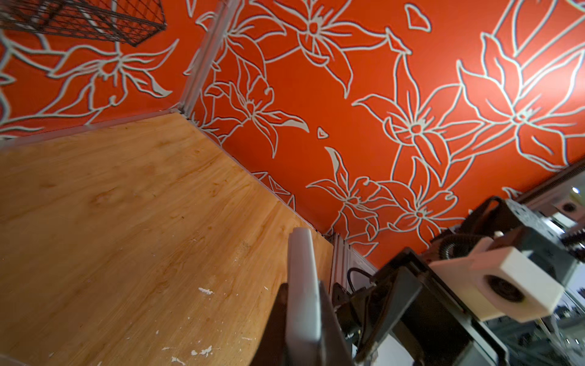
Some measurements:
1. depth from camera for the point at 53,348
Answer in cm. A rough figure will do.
26 centimetres
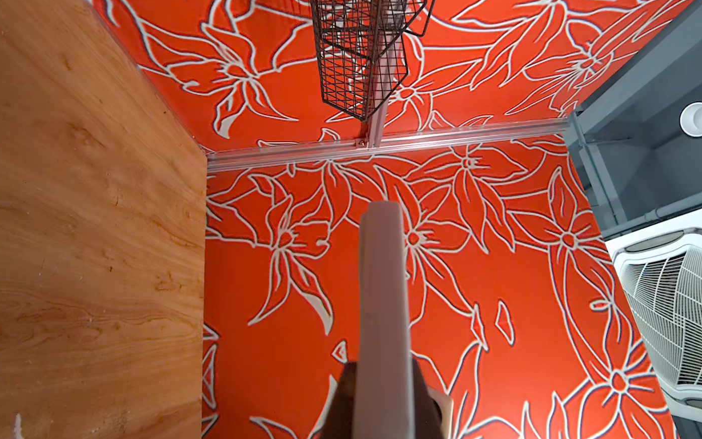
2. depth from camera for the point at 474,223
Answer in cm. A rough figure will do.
82 centimetres
